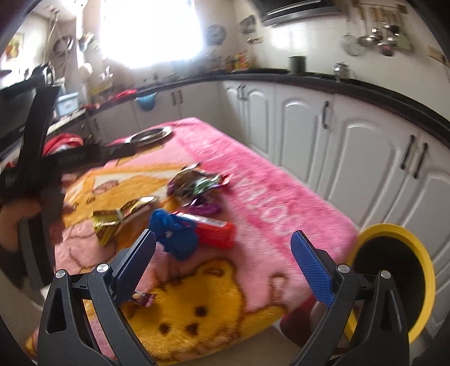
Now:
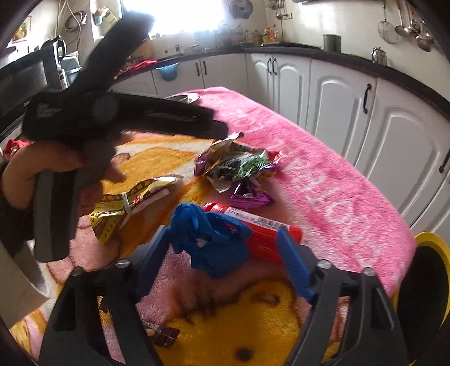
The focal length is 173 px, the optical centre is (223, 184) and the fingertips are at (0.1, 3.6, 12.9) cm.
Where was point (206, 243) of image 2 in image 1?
[172, 234]
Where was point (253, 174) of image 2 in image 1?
[204, 191]
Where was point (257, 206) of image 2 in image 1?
[208, 213]
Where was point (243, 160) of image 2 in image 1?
[198, 182]
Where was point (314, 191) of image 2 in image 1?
[255, 201]
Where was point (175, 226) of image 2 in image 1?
[152, 223]
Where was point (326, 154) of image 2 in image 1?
[270, 171]
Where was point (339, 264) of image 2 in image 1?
[269, 249]
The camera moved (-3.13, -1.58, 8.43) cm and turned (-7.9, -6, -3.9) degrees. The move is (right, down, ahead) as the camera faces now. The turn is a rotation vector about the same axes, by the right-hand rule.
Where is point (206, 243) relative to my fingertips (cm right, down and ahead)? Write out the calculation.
Match in image 1: (172, 234)
Lens distortion: small
Without the rotation = (172, 234) rotated by (7.9, 6, 3.9) degrees = (190, 205)
Disparity in y = 205 - 243 = -38 px
Pixels from centre = 205 - 184 = 21 px
Depth = (focal length * move down - pixels from centre * move ahead) / disparity = (173 * (-1.58) - 21 * 8.43) / (-38) = (-273.34 - 177.03) / (-38) = -450.37 / (-38) = 11.9 cm
Right of the camera: about -1.2 cm
Down from the camera: about 4.2 cm
Offset = (right, down, depth) - fingertips = (-1.2, 4.2, 11.9) - (0.1, 3.6, 12.9) = (-1.3, 0.6, -1.0) cm
Would the fingertips close on that exact spot? yes
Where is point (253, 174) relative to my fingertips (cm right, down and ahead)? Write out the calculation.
Match in image 1: (204, 191)
Lens distortion: small
Without the rotation = (204, 191) rotated by (7.9, 6, 3.9) degrees = (223, 166)
Disparity in x = 223 - 253 = -30 px
Pixels from centre = 223 - 223 = 0 px
Depth = (focal length * move right - pixels from centre * move ahead) / disparity = (173 * (-3.13) - 0 * 8.43) / (-30) = (-541.49 - 0) / (-30) = -541.49 / (-30) = 18.0 cm
Right of the camera = (x - centre x) * depth / focal length = (253 - 223) * 18.0 / 173 = 3.1 cm
Down from the camera = (y - centre y) * depth / focal length = (174 - 184) * 18.0 / 173 = -1.0 cm
Offset = (right, down, depth) - fingertips = (3.1, -1.0, 18.0) - (0.1, 3.6, 12.9) = (3.0, -4.6, 5.1) cm
Would the fingertips close on that exact spot? no
